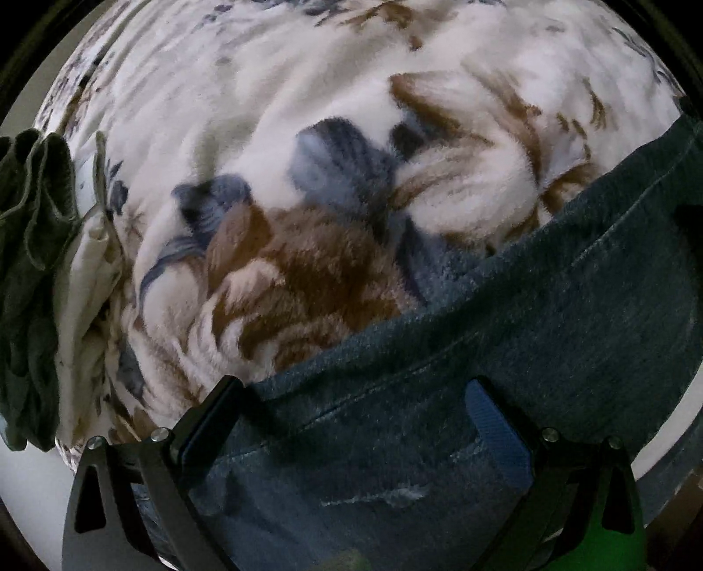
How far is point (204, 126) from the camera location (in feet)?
0.481

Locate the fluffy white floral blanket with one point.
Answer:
(308,110)

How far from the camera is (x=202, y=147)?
0.486 ft

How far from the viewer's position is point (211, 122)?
0.476 ft

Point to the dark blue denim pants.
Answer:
(549, 330)

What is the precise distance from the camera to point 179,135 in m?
0.151
